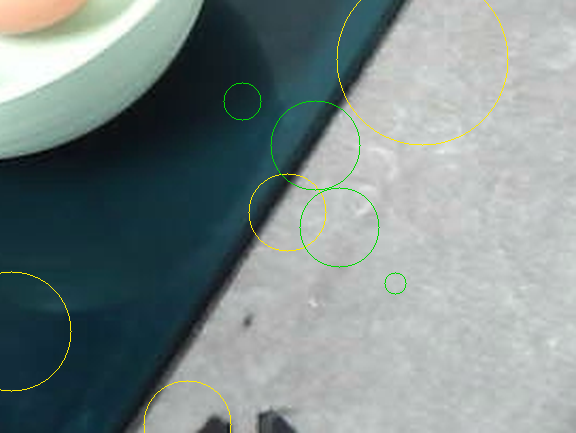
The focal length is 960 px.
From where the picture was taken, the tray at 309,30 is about 284 millimetres away.
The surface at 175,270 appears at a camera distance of 253 millimetres.
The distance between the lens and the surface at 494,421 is 229 millimetres.
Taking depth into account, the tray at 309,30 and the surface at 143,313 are 99 millimetres apart.
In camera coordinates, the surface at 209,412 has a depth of 239 millimetres.
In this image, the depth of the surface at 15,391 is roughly 244 millimetres.
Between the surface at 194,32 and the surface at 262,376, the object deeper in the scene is the surface at 194,32.
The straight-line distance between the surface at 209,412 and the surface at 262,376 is 16 millimetres.
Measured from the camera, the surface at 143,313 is 247 millimetres away.
